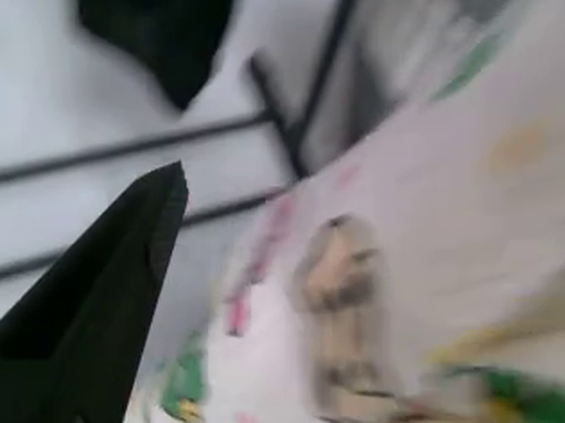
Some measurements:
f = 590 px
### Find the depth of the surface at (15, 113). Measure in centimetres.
92.1 cm

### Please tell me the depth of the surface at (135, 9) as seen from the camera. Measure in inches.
22.1 in

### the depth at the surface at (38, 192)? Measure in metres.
0.872 m

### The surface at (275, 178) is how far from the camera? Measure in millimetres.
962 mm

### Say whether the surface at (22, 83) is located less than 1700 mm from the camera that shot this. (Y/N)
Y

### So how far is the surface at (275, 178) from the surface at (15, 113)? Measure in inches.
15.6 in

